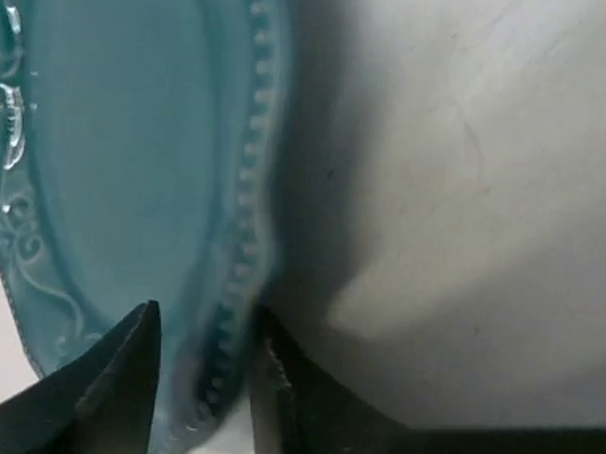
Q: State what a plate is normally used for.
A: It is normally used for holding or serving food.
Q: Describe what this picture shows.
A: A close-up shows a teal plate with a raised decorative rim tilted near dark gripper fingers, above a pale surface with soft shadows.
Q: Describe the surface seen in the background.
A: A plain, pale grey-white surface
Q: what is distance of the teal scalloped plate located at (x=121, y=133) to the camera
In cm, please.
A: 18.1
